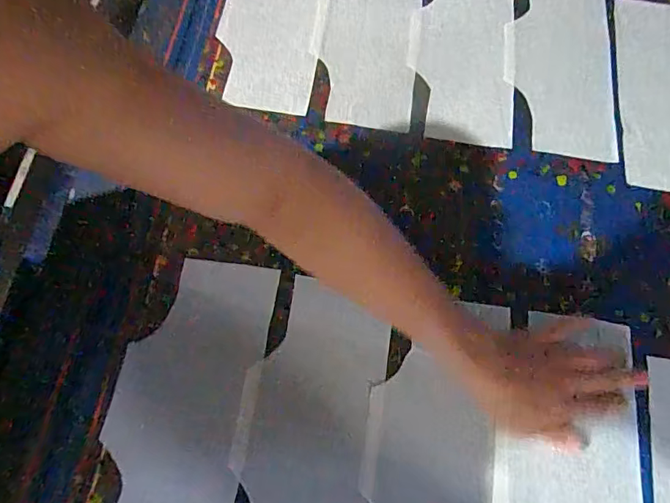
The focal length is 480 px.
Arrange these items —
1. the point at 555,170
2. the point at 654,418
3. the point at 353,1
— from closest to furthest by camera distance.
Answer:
the point at 654,418
the point at 555,170
the point at 353,1

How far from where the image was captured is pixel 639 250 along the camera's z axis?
539 mm

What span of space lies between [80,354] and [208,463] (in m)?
0.159

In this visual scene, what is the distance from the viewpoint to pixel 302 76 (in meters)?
0.591

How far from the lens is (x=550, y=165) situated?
22.43 inches

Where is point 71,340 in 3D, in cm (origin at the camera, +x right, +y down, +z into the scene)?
(-25.0, 8.4, 46.6)

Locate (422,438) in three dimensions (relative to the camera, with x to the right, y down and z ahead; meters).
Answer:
(0.083, 0.176, 0.472)

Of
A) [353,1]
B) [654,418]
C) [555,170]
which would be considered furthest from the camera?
[353,1]

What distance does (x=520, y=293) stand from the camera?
0.510 metres

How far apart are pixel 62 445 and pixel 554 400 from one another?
0.457m

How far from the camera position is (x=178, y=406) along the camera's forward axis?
1.581 ft

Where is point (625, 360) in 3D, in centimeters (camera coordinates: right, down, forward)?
(28.7, 10.7, 48.5)

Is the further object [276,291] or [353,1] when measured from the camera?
[353,1]

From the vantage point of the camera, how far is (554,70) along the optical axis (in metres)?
0.609

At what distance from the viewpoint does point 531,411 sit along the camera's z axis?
0.472 metres

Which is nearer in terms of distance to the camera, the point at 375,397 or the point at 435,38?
the point at 375,397

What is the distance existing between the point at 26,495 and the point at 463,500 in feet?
1.270

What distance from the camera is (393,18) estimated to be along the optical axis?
0.624m

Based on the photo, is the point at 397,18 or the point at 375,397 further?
the point at 397,18

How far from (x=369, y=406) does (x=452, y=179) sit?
26.4 centimetres

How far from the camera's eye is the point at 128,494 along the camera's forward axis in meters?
0.455

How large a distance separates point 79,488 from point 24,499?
4.4 centimetres

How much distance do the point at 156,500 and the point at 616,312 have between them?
1.596 feet
